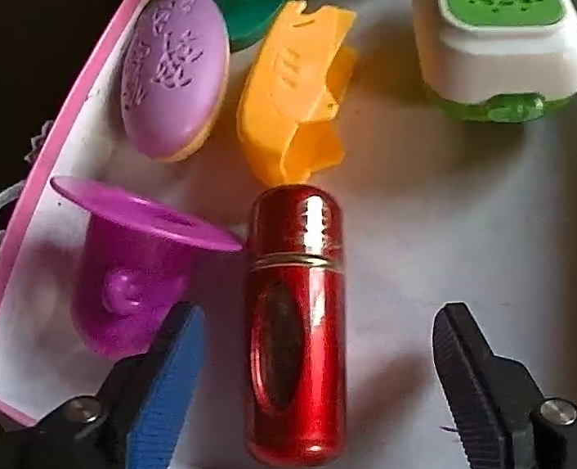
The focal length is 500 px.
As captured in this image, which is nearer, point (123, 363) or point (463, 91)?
point (123, 363)

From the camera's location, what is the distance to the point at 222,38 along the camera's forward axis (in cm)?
16.3

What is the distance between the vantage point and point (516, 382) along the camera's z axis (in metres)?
0.084

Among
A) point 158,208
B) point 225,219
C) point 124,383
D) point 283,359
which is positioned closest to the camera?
point 124,383

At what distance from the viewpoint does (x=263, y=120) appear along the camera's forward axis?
0.449 ft

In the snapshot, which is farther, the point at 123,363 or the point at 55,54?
the point at 55,54

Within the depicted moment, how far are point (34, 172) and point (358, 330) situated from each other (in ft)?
0.366

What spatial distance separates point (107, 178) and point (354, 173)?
0.090 meters

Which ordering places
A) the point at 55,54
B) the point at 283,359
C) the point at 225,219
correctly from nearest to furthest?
the point at 283,359 → the point at 225,219 → the point at 55,54

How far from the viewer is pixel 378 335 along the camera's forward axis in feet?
0.438

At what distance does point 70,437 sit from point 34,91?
0.192m

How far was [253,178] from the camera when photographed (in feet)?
0.531

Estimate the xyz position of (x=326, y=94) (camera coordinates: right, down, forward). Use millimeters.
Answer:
(11, -39, 138)

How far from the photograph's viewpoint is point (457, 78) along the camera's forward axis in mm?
124

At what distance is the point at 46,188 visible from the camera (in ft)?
0.501

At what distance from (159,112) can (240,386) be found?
0.281 feet

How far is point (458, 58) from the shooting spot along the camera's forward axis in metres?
0.120

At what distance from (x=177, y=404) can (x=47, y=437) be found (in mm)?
31

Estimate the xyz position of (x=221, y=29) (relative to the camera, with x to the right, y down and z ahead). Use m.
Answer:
(-0.024, -0.071, 0.166)

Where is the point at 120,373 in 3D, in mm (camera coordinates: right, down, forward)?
(-33, 27, 92)

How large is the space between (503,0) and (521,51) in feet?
0.060

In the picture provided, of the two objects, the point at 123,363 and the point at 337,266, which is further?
the point at 337,266

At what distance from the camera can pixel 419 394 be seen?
0.410 feet
